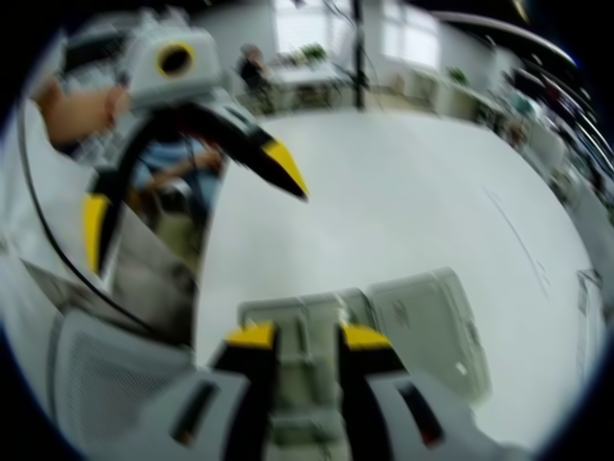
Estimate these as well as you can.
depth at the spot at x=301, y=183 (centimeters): 14.7
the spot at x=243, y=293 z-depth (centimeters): 23.0
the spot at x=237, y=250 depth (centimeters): 27.1
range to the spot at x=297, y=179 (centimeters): 14.6
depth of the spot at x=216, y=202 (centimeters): 33.9
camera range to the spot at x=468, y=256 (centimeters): 23.2
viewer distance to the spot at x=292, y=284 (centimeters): 23.4
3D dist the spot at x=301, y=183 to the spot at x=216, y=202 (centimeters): 25.1
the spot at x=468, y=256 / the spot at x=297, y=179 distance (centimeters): 27.2
